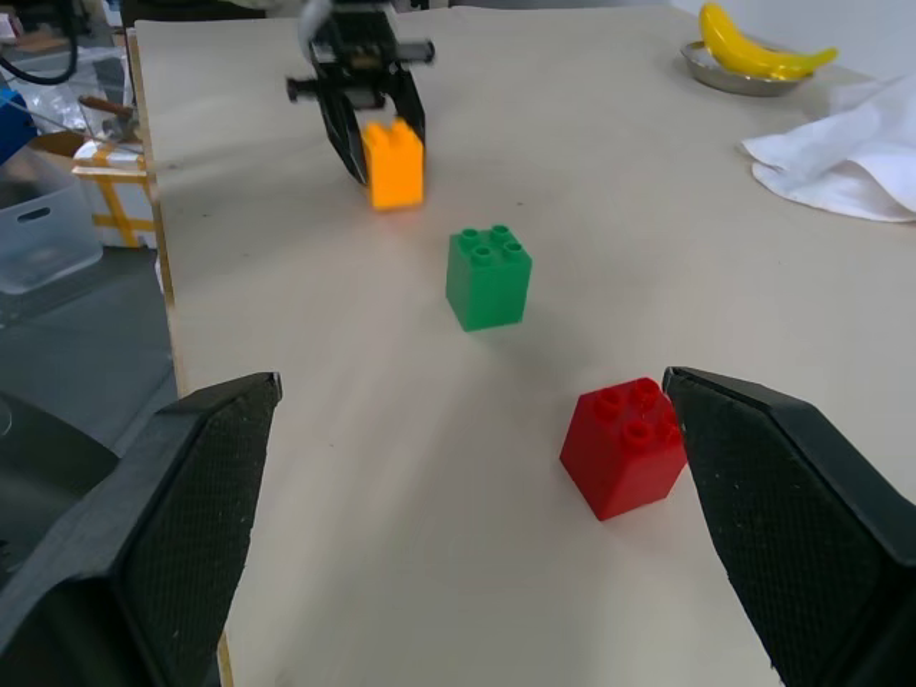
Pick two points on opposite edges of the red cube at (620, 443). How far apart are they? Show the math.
Physical size ≈ 4.6 cm
Opposite edges: (600, 389), (643, 506)
Size in the image = √((643 − 600)² + (506 − 389)²) = 125 px
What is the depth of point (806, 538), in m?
0.07
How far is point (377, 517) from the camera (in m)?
0.20
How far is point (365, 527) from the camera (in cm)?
19.8
